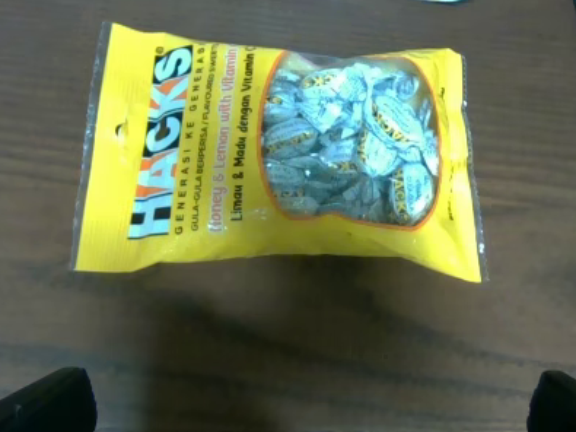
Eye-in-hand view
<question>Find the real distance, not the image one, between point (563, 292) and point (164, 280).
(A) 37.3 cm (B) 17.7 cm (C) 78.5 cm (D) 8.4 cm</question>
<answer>B</answer>
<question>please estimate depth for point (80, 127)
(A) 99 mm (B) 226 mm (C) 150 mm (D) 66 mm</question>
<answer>B</answer>
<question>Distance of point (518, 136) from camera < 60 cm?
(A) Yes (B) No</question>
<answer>A</answer>
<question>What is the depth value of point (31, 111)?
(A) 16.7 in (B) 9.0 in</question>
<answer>B</answer>
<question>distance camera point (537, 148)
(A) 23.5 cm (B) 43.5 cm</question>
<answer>A</answer>
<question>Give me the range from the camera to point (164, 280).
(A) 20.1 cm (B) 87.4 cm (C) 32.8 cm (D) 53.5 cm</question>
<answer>A</answer>
